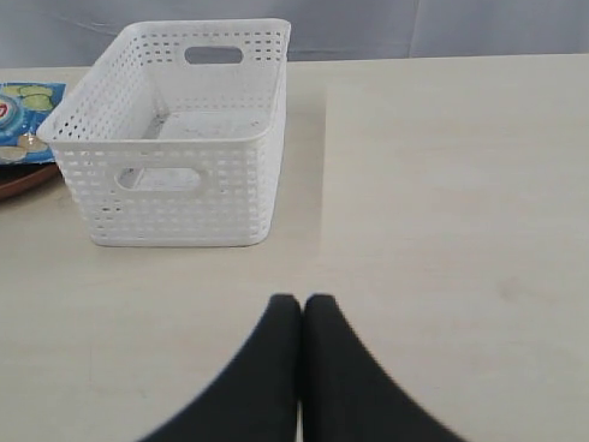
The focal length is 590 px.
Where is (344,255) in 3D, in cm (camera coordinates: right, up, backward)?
(3.3, -2.3, -39.8)

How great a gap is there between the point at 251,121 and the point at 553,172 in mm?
257

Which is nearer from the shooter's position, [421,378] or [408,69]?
[421,378]

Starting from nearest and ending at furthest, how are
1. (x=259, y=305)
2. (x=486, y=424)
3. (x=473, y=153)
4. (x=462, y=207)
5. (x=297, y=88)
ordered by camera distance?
(x=486, y=424)
(x=259, y=305)
(x=462, y=207)
(x=473, y=153)
(x=297, y=88)

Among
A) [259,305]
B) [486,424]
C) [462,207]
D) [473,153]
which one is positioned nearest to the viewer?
[486,424]

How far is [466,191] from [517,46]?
0.600 meters

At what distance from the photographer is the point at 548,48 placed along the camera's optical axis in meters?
0.940

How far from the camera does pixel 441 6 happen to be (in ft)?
2.993

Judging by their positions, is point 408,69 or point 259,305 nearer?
point 259,305

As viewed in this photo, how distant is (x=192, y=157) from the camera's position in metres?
0.352

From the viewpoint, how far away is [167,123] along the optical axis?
21.55 inches

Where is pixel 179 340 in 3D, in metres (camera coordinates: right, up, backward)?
(-0.066, -0.069, -0.347)

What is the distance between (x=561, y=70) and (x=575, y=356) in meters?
0.378

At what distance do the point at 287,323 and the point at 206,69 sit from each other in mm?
464

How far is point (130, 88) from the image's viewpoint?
500 mm

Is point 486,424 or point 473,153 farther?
point 473,153

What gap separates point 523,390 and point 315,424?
0.848 feet

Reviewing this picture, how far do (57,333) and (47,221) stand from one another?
0.117 metres

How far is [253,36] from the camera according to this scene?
512 mm

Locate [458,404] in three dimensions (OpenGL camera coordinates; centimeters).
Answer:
(8.2, -9.2, -30.6)

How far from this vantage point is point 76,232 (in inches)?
16.94

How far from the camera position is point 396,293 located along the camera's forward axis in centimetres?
36.8

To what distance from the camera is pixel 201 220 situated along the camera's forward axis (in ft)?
1.282
